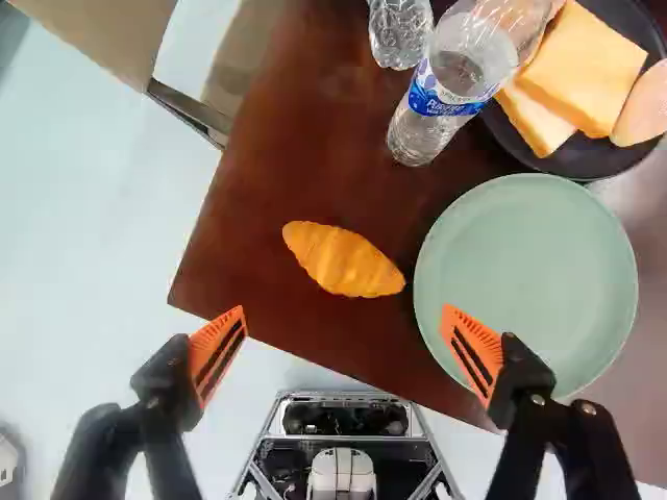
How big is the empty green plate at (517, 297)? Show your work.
Actual size ≈ 25.8 cm
Endpoints: (447, 373), (603, 206)
Apparent size = √((603 - 447)² + (373 - 206)²) = 229 px
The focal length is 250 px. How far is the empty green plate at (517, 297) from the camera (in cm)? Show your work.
Depth = focal length · actual size / apparent size = 250 · 25.8 / 229 = 28.2 cm
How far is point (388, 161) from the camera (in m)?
0.297
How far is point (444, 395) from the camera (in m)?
0.298
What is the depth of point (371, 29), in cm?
26.2
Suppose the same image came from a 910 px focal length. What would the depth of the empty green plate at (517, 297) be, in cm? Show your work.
Depth = focal length · actual size / apparent size = 910 · 25.8 / 229 = 102.5 cm
